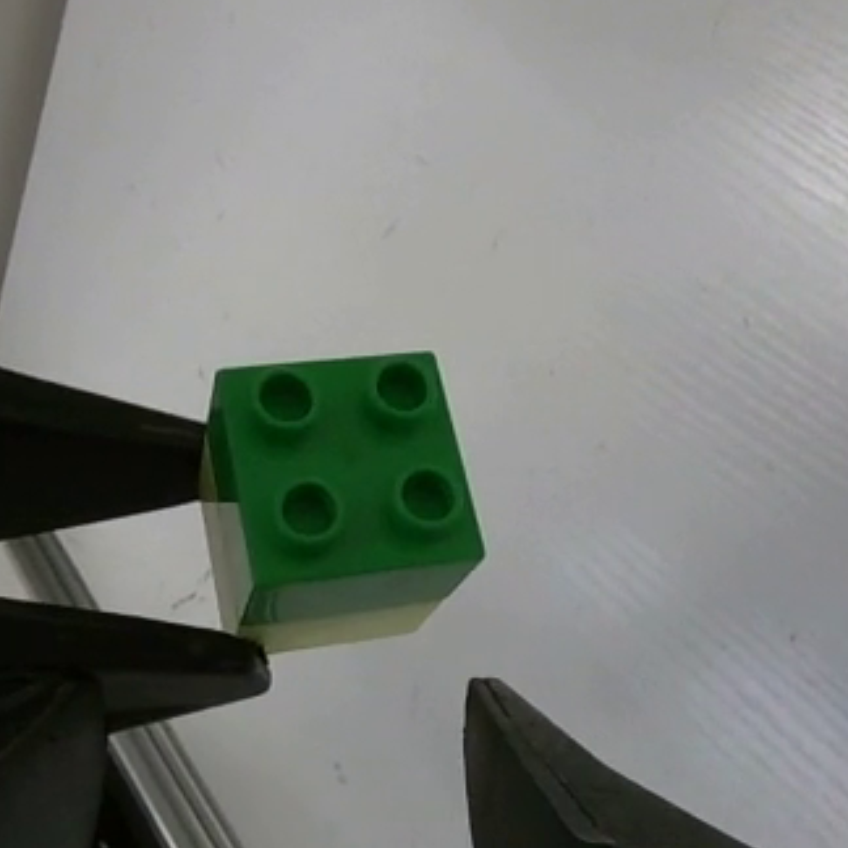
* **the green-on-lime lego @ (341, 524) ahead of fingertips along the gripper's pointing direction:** 6 millimetres
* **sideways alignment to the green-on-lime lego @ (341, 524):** 8 millimetres right
